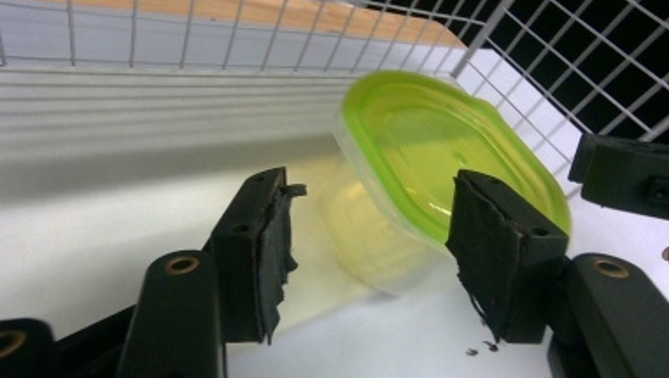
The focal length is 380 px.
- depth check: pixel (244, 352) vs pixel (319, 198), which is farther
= pixel (319, 198)
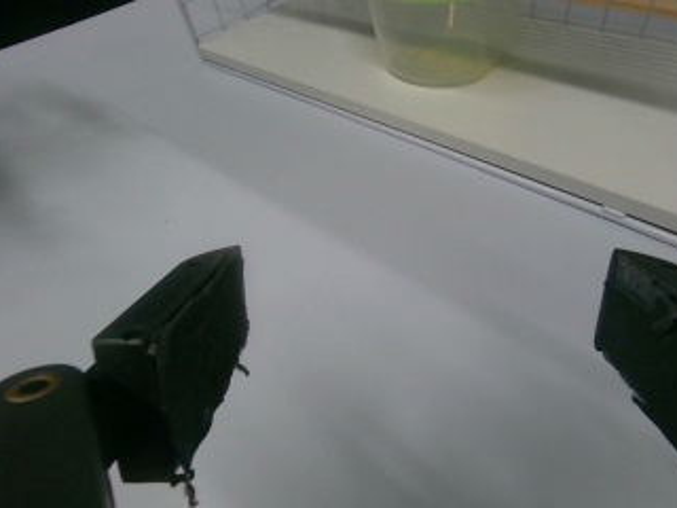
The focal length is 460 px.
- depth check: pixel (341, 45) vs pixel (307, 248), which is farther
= pixel (341, 45)
